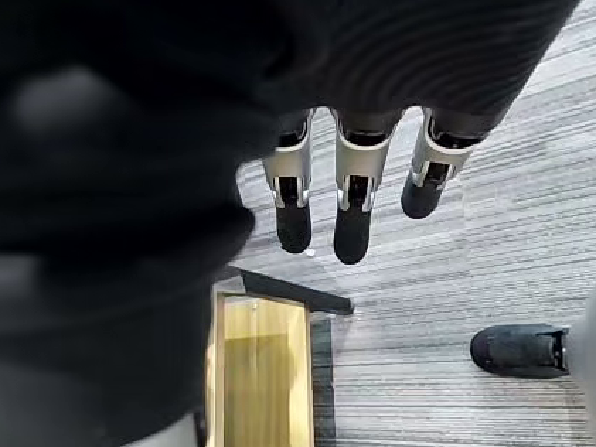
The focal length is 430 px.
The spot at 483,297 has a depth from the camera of 54.3 cm.
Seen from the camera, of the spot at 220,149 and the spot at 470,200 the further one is the spot at 470,200.
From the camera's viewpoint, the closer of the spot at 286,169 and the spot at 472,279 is the spot at 286,169.
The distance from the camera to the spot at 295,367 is 56.5 cm.
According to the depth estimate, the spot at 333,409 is 62.5 cm from the camera.
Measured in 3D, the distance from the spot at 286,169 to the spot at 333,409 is 58.5 cm.
